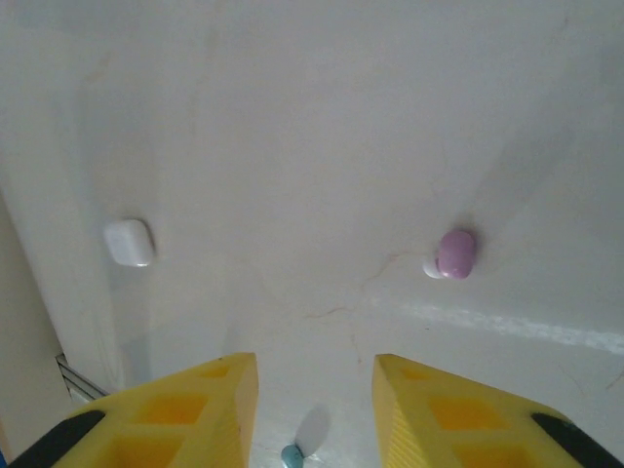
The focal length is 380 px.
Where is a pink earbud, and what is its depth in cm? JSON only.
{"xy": [455, 253], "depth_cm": 16.2}
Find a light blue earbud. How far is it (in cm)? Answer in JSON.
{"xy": [292, 454], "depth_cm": 30.1}
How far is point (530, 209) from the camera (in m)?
0.150
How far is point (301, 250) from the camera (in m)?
0.235
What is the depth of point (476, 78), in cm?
14.7
